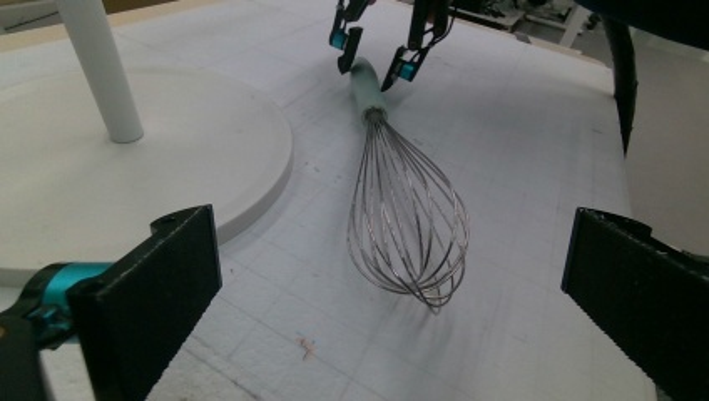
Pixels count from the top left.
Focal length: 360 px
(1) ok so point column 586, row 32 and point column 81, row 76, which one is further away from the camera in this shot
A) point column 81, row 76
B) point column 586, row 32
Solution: B
